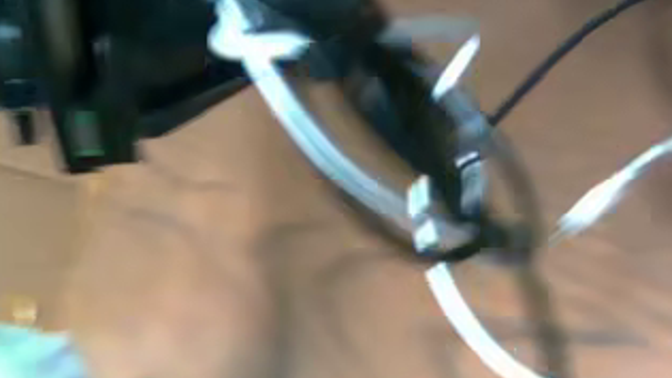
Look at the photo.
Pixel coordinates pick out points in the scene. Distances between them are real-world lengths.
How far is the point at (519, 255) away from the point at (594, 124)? approx. 64 mm
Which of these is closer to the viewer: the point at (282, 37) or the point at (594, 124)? the point at (282, 37)
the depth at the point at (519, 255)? approx. 317 mm
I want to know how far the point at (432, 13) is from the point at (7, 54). approx. 282 mm
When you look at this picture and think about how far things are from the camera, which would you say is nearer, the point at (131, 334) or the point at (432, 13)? the point at (432, 13)
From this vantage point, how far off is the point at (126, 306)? approx. 714 mm
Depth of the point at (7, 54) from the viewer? approx. 174 mm
